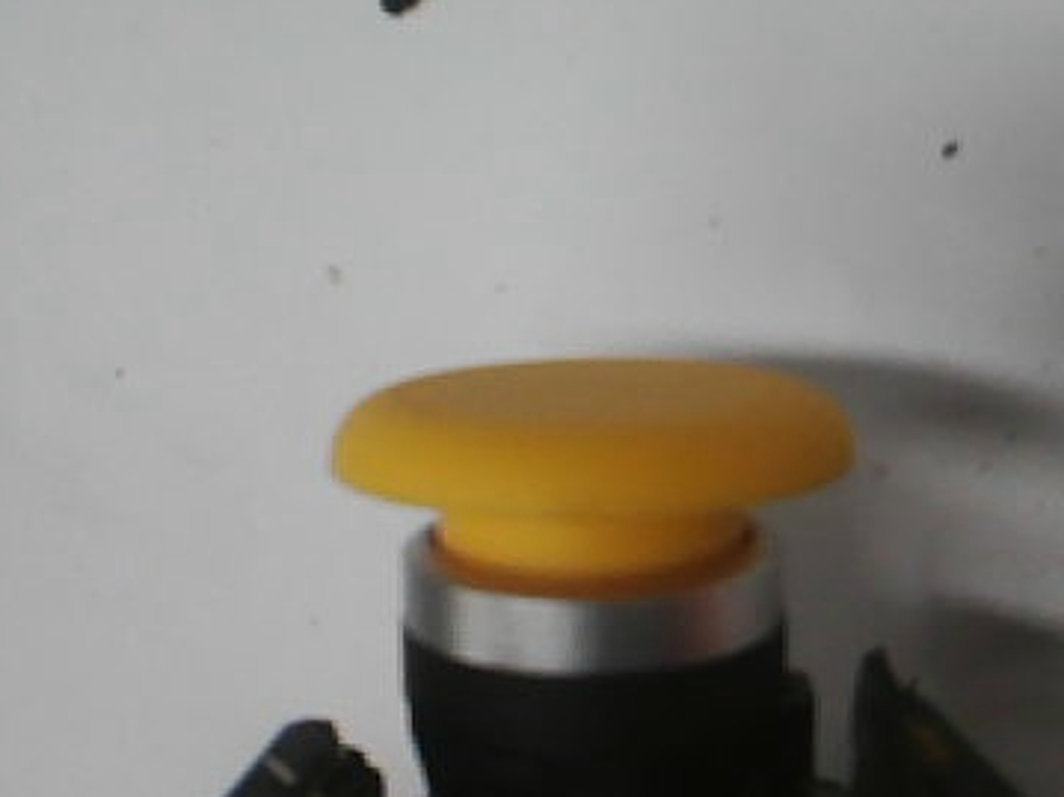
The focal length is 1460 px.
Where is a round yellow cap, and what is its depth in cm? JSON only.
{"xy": [579, 475], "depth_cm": 9.8}
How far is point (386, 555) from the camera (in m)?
0.17
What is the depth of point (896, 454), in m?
0.14
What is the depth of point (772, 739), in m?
0.10
